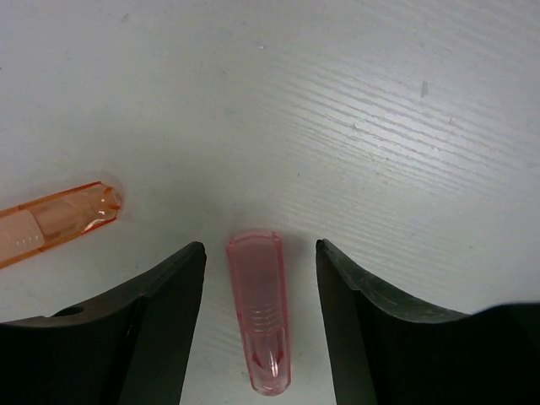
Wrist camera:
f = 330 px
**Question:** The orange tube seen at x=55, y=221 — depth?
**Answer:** 156 millimeters

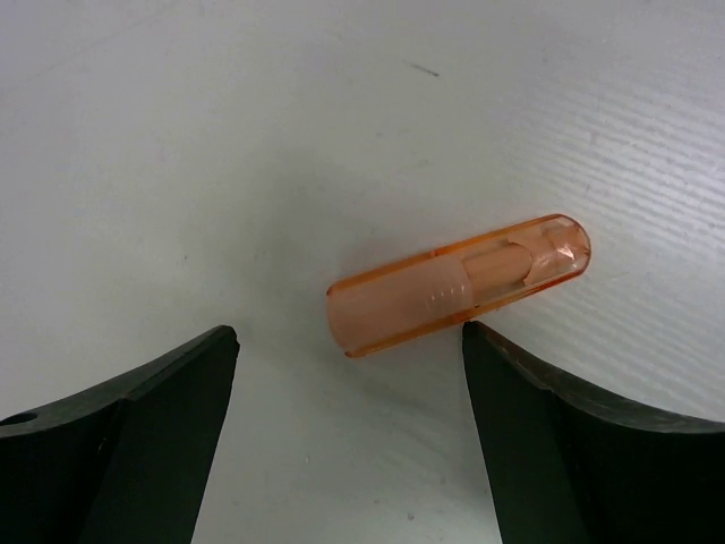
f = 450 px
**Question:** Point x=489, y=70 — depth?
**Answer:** 139 millimeters

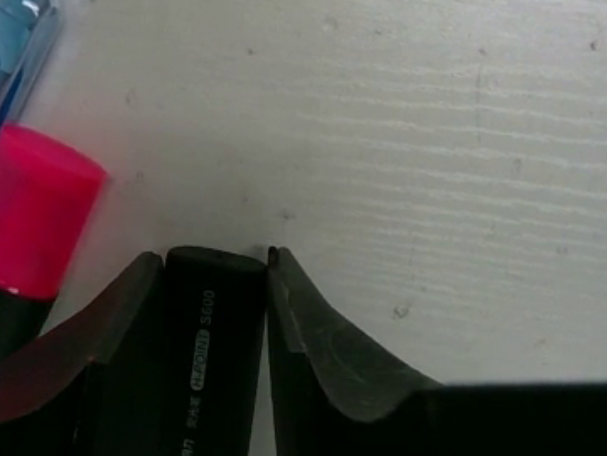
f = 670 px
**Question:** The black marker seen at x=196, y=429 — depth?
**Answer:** 138 millimeters

